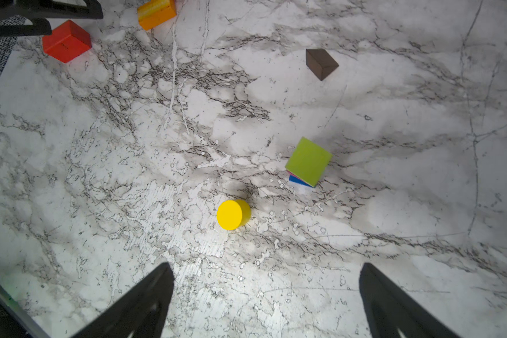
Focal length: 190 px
**If this photo were rotated 90 degrees counterclockwise, would the dark brown block at (321, 63) be below or above the yellow cylinder at (233, 210)?**
above

**If a horizontal line sweeps up the photo from its bottom edge, which would it touch first, the yellow cylinder at (233, 210) or the dark brown block at (321, 63)?**
the yellow cylinder

**If the arm jogs its gripper a bit to the right in the camera image, does that move it toward or away from the dark brown block at (321, 63)?**
toward

